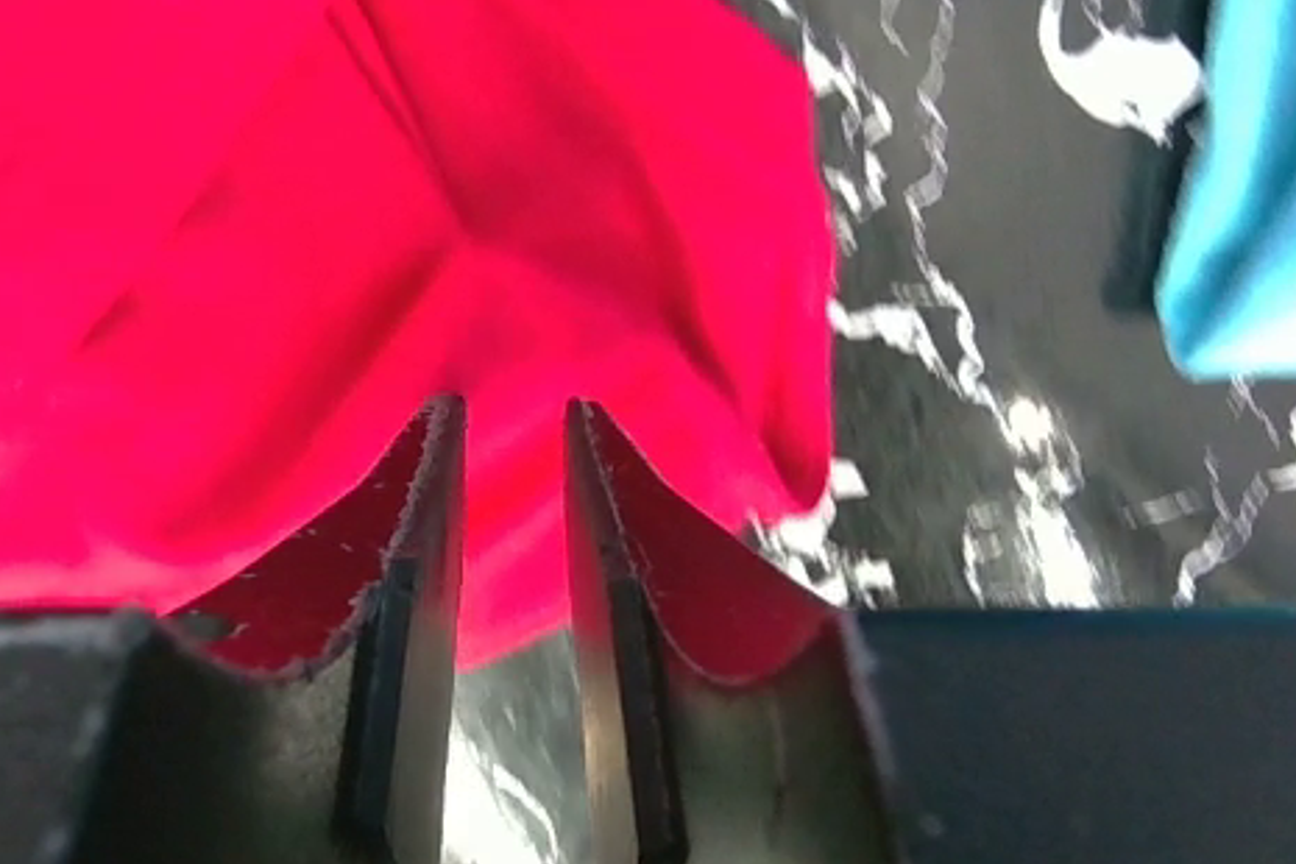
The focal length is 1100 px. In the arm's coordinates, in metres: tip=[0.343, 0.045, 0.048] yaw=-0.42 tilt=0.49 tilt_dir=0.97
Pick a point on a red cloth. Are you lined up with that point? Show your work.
Red cloth: at (157, 79)
Going straight down, the gripper lands at: (500, 363)
Offset right in the picture ≈ -0.046 m
Offset up in the picture ≈ 0.045 m
Picture right, in the arm's axes = (cos(yaw), sin(yaw)) = (cos(-0.42), sin(-0.42)) = (0.913, -0.408)
Picture up, in the arm's axes = (-sin(yaw), cos(yaw)) = (0.408, 0.913)
Move = offset right × picture right + offset up × picture up = -0.046 × (0.913, -0.408) + 0.045 × (0.408, 0.913) = (-0.024, 0.060) m
Target = tip + move = (0.343, 0.045) + (-0.024, 0.060) = (0.319, 0.105) m
Length of the move = √((-0.024)² + 0.060²) = 0.065 m
Lined up (within 0.02 m)? 0.065 ≥ 0.02, so no
